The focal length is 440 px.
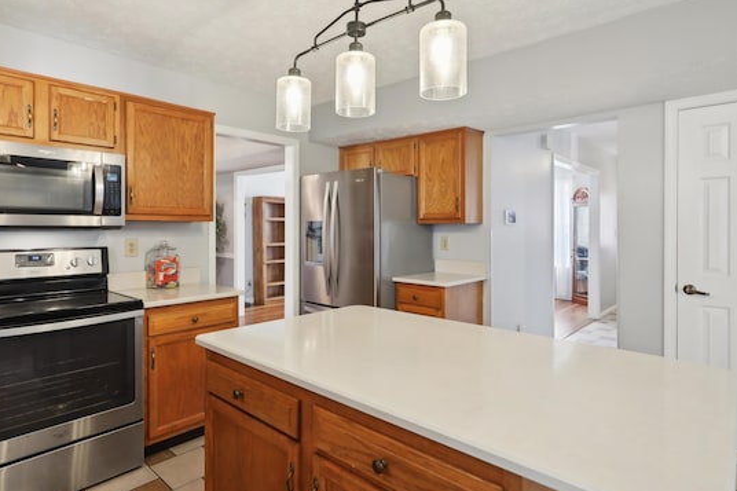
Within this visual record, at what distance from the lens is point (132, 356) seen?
91.9 inches

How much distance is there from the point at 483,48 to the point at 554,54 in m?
0.44

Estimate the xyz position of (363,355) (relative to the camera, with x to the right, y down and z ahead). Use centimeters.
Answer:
(-2, 34, 137)

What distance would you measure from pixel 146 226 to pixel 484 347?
2512 mm

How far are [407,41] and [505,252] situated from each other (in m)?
2.06

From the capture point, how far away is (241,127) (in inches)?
141

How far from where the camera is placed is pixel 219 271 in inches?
296

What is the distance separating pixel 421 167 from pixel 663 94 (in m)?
1.73

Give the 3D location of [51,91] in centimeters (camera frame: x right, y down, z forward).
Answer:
(-172, -83, 236)

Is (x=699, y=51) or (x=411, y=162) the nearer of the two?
(x=699, y=51)

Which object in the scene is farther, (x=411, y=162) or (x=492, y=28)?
(x=411, y=162)

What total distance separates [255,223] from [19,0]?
533 cm

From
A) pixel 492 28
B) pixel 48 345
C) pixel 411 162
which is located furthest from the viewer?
pixel 411 162

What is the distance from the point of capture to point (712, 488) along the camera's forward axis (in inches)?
26.7

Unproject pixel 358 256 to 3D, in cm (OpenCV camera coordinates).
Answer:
(-8, 9, 352)

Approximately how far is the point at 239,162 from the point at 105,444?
4.63m

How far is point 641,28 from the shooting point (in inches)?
94.4

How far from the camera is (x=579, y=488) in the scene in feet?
2.29

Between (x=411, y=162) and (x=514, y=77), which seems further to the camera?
(x=411, y=162)

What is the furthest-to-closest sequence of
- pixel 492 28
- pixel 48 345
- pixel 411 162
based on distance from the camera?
pixel 411 162 > pixel 492 28 > pixel 48 345

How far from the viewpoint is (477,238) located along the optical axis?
12.4 feet

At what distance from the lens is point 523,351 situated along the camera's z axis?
142 centimetres

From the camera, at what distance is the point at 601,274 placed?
6.72m
